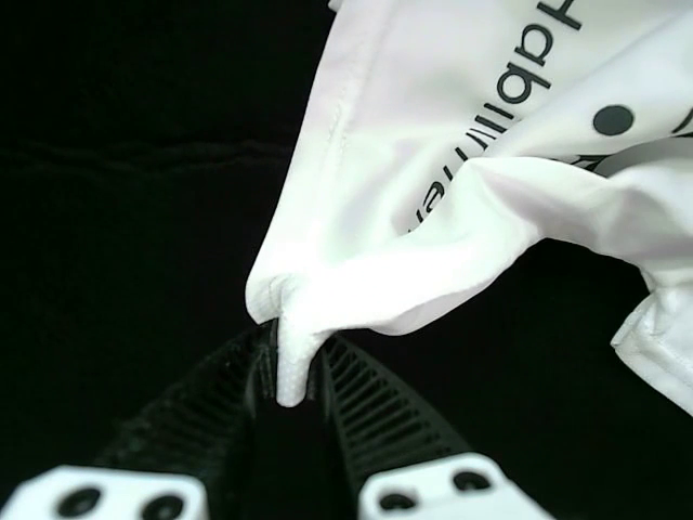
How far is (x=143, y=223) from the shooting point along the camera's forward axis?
205mm

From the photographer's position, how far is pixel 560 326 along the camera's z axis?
7.63 inches

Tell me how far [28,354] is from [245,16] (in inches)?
6.77

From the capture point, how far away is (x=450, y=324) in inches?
7.82

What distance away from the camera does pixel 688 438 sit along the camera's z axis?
196 millimetres

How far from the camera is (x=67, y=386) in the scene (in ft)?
0.722

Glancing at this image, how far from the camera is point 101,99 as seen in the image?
0.199m

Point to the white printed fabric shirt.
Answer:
(455, 184)

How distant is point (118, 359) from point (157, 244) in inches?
2.15

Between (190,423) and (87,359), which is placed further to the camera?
(87,359)

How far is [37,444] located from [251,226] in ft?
0.473

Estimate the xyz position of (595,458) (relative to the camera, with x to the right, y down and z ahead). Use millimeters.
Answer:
(106, 84, 202)

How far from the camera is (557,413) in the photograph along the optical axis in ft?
0.657

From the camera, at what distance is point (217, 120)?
0.196 metres

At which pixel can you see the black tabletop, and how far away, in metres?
(120, 195), 0.204 metres

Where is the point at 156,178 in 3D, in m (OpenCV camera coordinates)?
(-0.073, -0.031, 0.202)

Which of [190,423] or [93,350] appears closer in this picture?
[190,423]

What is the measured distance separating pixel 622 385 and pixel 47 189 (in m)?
0.247
